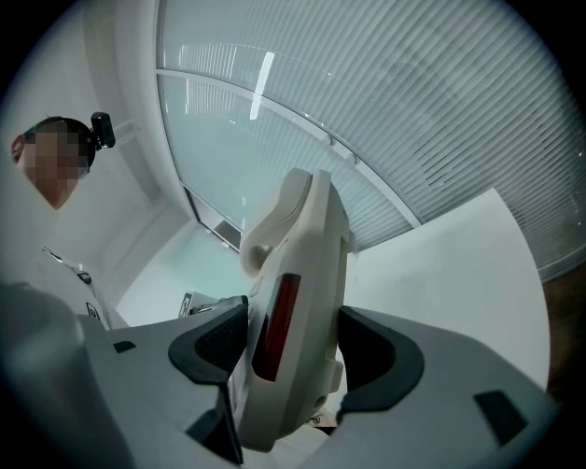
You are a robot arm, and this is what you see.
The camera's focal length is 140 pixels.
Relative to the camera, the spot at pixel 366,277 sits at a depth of 48.4 centimetres.
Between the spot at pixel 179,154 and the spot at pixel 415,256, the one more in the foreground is the spot at pixel 415,256.
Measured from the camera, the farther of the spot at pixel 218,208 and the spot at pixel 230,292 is the spot at pixel 230,292.
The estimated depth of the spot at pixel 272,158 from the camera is 56.7 centimetres.
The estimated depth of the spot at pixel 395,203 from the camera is 40.6 centimetres.
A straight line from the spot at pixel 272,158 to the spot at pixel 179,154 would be 95.3 centimetres long.
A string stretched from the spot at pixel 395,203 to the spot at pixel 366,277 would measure 28.6 centimetres.
